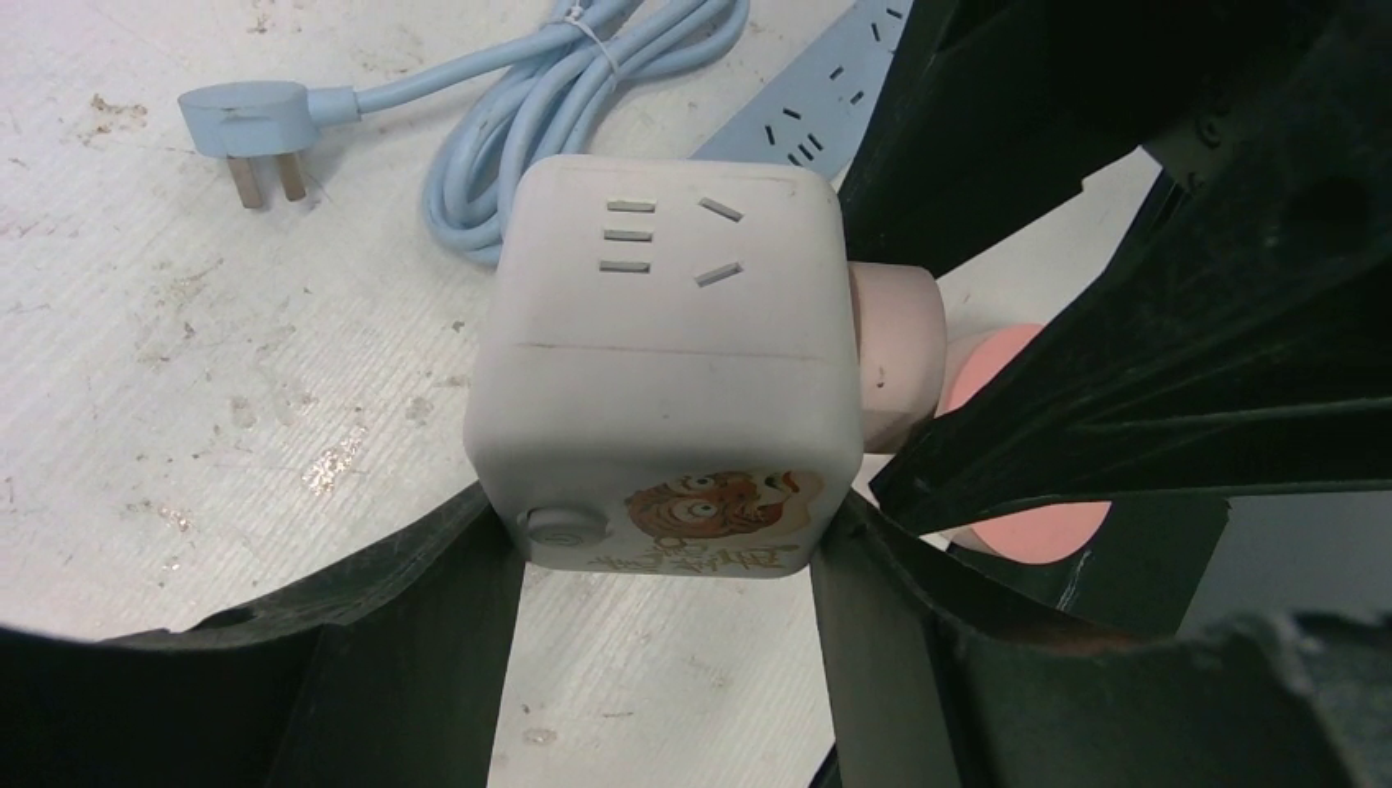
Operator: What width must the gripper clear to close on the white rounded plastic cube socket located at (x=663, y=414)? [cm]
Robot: The white rounded plastic cube socket located at (x=663, y=414): about 5.4 centimetres.
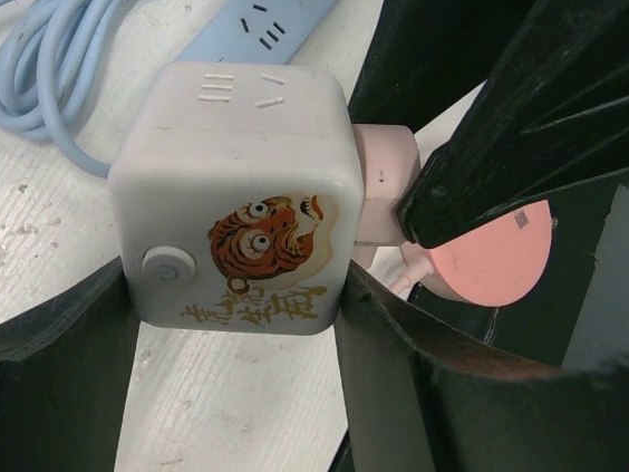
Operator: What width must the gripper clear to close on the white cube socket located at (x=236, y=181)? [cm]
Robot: The white cube socket located at (x=236, y=181): about 5.4 centimetres.
